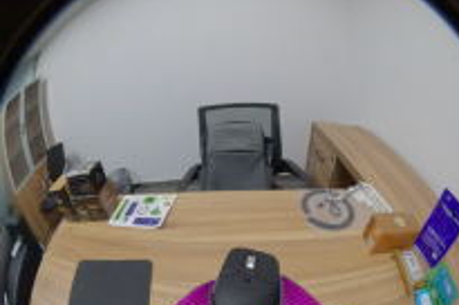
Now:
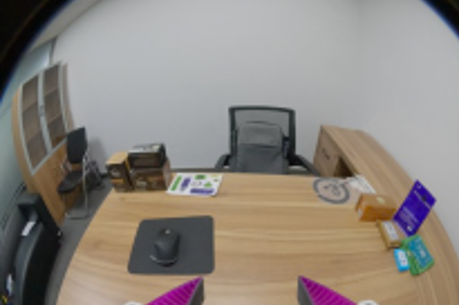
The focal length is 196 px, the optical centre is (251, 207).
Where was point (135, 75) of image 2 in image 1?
[107, 83]
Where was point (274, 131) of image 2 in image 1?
[252, 132]
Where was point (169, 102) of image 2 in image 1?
[142, 109]
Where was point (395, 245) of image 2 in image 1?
[418, 286]
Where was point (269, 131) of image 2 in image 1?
[246, 132]
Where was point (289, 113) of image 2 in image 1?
[272, 108]
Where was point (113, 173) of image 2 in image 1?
[57, 201]
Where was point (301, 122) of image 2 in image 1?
[290, 121]
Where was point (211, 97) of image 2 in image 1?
[186, 100]
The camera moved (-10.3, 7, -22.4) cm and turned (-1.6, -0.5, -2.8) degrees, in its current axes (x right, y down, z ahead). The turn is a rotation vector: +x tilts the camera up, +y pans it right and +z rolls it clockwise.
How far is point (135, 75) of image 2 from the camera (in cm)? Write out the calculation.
Same point in image 1: (107, 83)
Lens distortion: too large to triangulate
Depth by eye ≈ 128.7 cm
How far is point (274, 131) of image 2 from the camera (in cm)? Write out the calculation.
Same point in image 1: (252, 132)
Lens distortion: too large to triangulate
Depth by eye ≈ 108.0 cm
